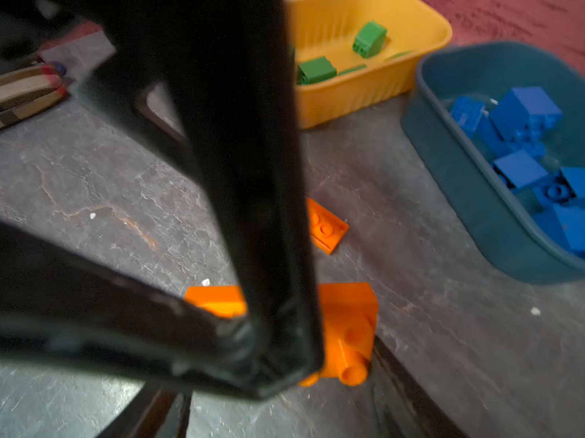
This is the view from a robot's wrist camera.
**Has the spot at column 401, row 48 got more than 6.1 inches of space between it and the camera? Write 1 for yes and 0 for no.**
1

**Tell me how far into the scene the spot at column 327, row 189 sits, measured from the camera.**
~272 millimetres

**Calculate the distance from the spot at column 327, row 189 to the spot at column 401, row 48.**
~252 millimetres

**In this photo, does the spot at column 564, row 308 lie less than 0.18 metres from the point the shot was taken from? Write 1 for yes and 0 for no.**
0

